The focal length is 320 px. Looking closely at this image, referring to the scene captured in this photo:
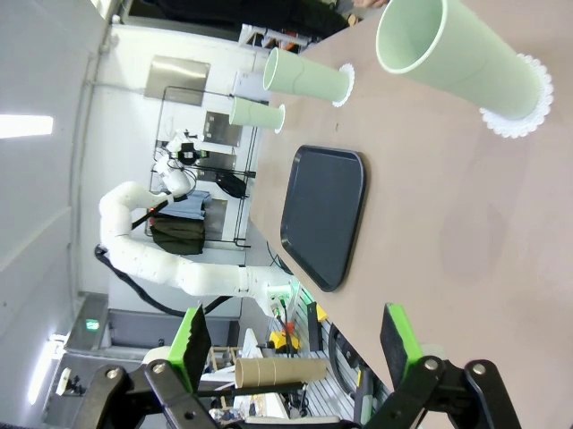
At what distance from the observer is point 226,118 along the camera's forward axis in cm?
412.0

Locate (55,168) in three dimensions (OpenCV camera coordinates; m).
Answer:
(-2.517, -0.626, 2.837)

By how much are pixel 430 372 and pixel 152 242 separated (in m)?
4.425

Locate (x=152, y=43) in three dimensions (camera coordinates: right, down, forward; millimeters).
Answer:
(-1770, -2393, 3517)

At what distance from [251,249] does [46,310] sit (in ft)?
9.064

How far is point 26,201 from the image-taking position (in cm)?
227.5

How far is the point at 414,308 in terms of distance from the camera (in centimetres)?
39.1

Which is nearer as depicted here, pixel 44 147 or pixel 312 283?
pixel 312 283

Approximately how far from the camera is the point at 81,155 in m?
3.459

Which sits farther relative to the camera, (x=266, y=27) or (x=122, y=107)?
(x=122, y=107)

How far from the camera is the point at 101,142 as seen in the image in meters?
3.634

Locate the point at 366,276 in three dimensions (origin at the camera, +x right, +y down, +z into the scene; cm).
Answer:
(12.4, 8.0, 50.0)

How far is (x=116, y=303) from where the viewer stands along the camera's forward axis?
13.753 ft

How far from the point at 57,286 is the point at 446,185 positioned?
4.265 meters

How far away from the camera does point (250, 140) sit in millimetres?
4304

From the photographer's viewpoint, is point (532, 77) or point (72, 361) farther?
point (72, 361)

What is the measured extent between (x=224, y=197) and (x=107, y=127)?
6.115 feet

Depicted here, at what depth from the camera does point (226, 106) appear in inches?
160.53

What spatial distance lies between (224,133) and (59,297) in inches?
120.57

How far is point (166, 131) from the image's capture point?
390.6cm

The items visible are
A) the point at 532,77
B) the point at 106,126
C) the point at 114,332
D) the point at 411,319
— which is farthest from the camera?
the point at 114,332

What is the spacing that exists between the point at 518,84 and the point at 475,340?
0.853 ft

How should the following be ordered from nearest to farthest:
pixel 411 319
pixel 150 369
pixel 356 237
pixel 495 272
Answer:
pixel 150 369 < pixel 495 272 < pixel 411 319 < pixel 356 237
